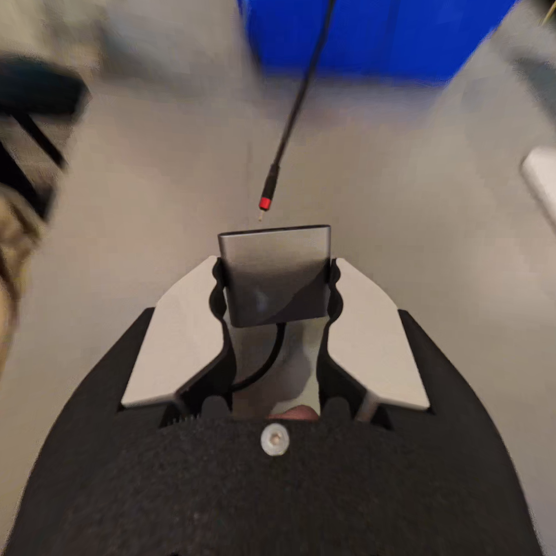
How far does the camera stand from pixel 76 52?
312mm

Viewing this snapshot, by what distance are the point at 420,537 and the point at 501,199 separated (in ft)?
1.120

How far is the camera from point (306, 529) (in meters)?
0.038

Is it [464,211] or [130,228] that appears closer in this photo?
[130,228]

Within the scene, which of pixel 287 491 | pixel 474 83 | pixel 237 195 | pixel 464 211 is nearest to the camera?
pixel 287 491

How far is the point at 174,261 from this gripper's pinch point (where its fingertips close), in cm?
8.8

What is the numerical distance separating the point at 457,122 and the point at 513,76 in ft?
0.633

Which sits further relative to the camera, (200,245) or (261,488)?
(200,245)

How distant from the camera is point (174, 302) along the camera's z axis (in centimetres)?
9.3

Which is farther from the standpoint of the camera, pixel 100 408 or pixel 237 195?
pixel 237 195

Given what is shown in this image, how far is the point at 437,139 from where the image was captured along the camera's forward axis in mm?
282

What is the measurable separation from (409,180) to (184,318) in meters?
0.269

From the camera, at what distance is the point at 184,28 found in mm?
289

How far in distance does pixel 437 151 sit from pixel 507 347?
223mm

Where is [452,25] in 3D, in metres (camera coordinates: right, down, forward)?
(0.195, -0.282, 0.261)

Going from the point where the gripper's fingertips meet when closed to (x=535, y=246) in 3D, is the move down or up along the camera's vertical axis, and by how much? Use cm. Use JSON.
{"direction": "up", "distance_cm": 2.3}

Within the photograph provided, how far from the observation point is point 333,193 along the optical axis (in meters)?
0.229

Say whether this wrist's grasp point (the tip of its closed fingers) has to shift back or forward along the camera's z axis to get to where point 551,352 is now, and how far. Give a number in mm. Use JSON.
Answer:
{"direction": "forward", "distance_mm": 53}

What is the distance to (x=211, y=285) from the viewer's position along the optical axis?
0.101 m

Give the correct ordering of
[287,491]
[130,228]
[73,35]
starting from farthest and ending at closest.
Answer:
[73,35]
[130,228]
[287,491]

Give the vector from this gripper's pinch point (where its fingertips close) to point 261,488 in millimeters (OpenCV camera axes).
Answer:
(-2, 48, -101)

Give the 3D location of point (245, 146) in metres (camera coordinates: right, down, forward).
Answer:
(-0.033, -0.132, 0.234)

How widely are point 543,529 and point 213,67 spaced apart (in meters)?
0.485

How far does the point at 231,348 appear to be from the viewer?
0.258 ft

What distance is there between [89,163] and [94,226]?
0.065m

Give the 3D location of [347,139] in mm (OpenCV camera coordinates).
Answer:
(78, -154, 260)

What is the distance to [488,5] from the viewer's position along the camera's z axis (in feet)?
0.811
